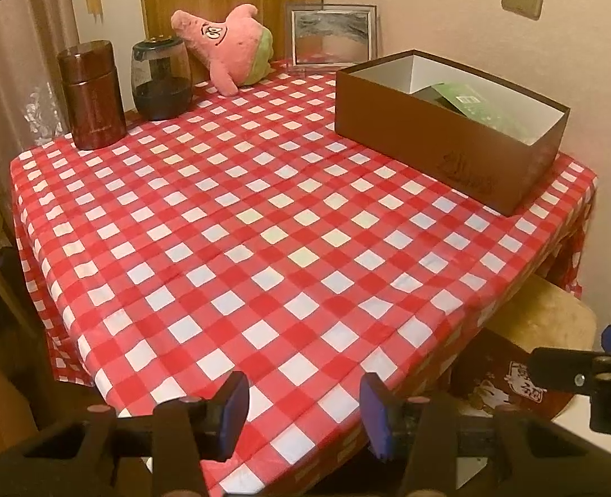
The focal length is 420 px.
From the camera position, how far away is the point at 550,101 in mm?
629

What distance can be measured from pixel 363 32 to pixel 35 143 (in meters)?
1.343

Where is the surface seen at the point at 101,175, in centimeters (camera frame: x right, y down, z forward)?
(-34.5, -12.8, 64.7)

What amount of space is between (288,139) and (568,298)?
61.7cm

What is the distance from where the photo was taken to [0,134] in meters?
1.274

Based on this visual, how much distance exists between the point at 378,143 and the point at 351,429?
47.6 centimetres

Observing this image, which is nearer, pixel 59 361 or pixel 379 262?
pixel 379 262

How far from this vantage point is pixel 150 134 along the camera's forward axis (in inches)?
29.72

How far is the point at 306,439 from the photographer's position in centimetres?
32.8

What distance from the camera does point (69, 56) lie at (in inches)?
23.69

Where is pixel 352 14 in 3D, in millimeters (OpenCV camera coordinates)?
(112, -568, 902)

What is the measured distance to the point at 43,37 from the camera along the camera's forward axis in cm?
121.1

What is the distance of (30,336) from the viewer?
1.205 meters

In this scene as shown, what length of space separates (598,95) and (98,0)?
4.066 ft

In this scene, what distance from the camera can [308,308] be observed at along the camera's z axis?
0.439 meters

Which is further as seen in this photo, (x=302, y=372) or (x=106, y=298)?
(x=106, y=298)

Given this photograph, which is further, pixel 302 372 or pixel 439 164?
pixel 439 164
